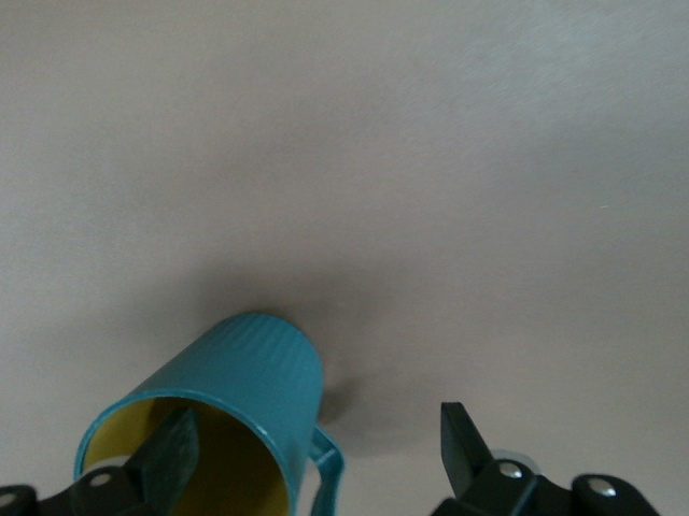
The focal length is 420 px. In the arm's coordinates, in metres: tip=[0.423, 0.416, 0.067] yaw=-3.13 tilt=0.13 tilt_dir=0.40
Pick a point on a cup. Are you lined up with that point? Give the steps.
Cup: pixel (233, 404)
Spot straight below the gripper: (340, 348)
Gap right in the image ≈ -0.025 m
Gap up in the image ≈ 0.015 m (measured parallel to the ground, though from here the point appears below the landing spot)
Image right, in the arm's axes = (cos(yaw), sin(yaw)) = (cos(-3.13), sin(-3.13)) = (-1.000, -0.012)
Image up, in the arm's axes = (-sin(yaw), cos(yaw)) = (0.012, -1.000)
Move = gap right × image right + gap up × image up = -0.025 × (-1.000, -0.012) + 0.015 × (0.012, -1.000) = (0.025, -0.015) m
Goal = tip + move = (0.423, 0.416) + (0.025, -0.015) = (0.448, 0.401) m
Distance to move = √(0.025² + (-0.015)²) = 0.029 m
Lined up (within 0.02 m)? 0.029 ≥ 0.02, so no
